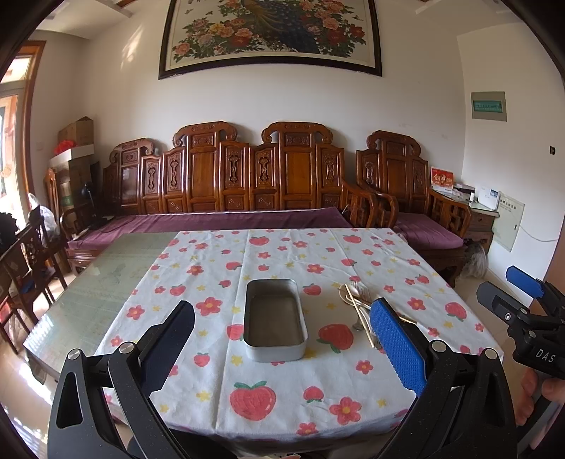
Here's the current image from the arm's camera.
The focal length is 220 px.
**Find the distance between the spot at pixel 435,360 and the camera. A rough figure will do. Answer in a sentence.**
The spot at pixel 435,360 sits about 6 cm away.

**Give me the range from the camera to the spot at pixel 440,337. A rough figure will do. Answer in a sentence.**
The depth is 38 cm.

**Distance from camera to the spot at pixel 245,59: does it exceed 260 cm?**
nope

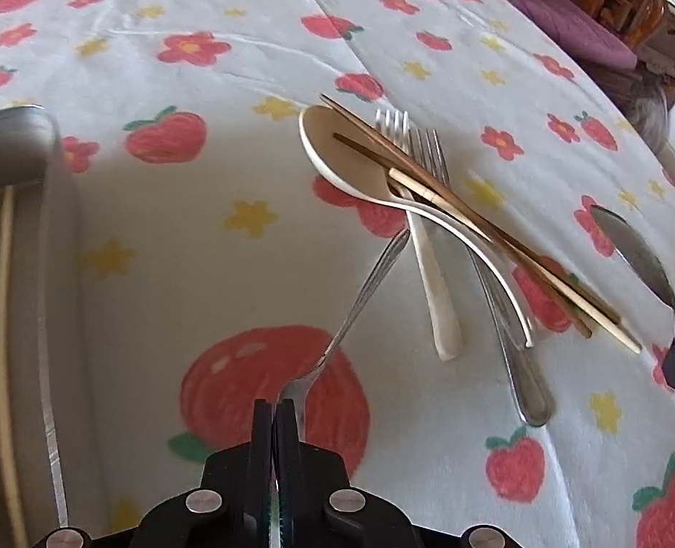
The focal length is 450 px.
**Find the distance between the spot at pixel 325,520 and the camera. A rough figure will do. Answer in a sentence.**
The spot at pixel 325,520 sits about 7 cm away.

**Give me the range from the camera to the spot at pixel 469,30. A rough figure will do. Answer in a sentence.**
The depth is 41 cm.

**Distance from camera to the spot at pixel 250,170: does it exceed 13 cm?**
yep

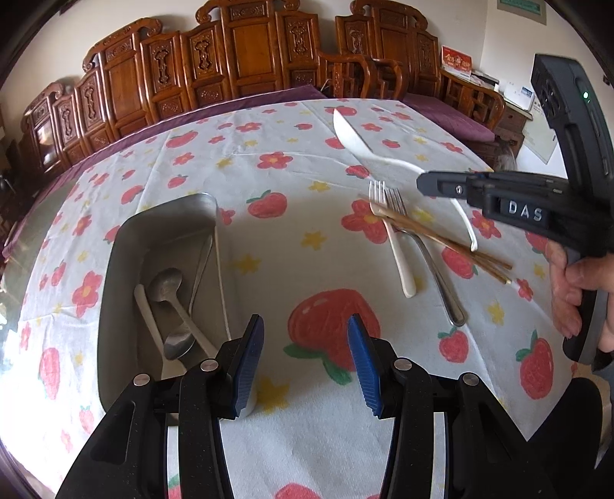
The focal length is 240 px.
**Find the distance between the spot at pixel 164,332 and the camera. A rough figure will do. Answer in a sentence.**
The spot at pixel 164,332 sits about 19 cm away.

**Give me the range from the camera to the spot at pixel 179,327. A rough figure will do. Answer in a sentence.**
The depth is 18 cm.

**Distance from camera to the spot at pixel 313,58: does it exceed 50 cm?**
yep

